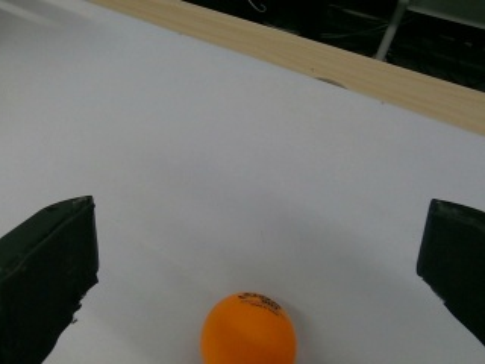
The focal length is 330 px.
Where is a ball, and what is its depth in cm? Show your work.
Position in the image: (249, 332)
Edge pixels: (202, 328), (293, 328)
Size in the image = 293 - 202 = 91 px
Actual size: about 3.8 cm
Distance = focal length * actual size / size in the image = 330 * 3.8 / 91 = 13.8 cm
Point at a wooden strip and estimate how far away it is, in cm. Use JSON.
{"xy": [358, 69], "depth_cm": 31.4}
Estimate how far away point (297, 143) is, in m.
0.230
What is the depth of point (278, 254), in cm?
18.1
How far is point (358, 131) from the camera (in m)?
0.236
